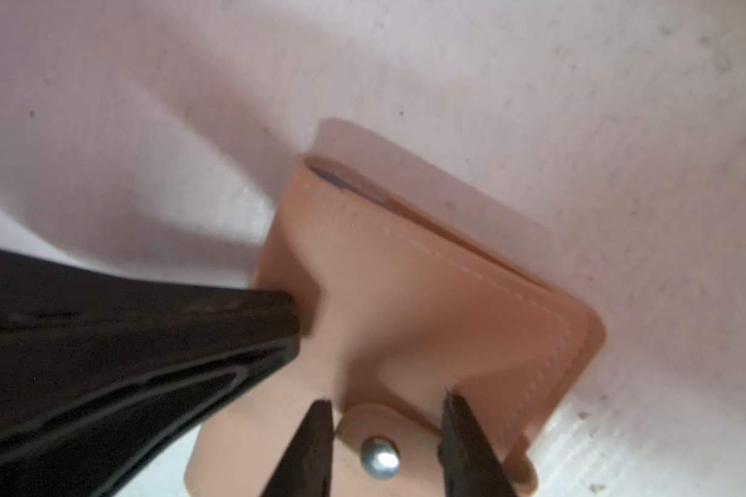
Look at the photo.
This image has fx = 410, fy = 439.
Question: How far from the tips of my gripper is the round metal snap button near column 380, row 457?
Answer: 10 millimetres.

